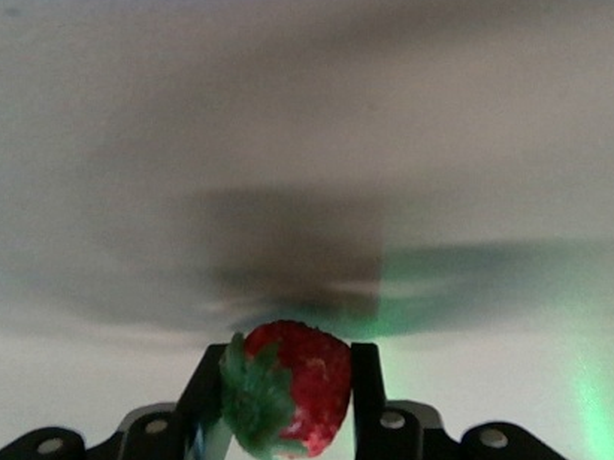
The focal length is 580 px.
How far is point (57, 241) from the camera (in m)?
0.123
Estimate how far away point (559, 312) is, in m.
0.148
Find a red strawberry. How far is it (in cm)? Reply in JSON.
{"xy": [287, 375], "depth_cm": 12.6}
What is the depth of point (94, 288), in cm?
14.3
